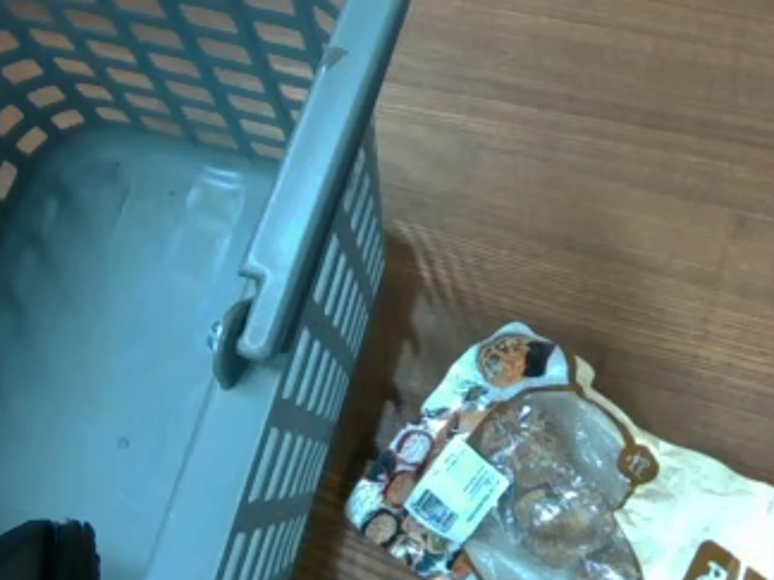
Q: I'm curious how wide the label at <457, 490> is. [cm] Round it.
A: Looks like 4 centimeters.
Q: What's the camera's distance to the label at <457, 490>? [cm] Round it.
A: Roughly 42 centimeters.
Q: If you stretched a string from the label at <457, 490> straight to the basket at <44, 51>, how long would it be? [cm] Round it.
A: It's about 32 centimeters.
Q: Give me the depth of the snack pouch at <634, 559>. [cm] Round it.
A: 40 centimeters or so.
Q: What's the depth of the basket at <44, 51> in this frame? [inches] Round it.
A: The basket at <44, 51> sits about 16 inches away.
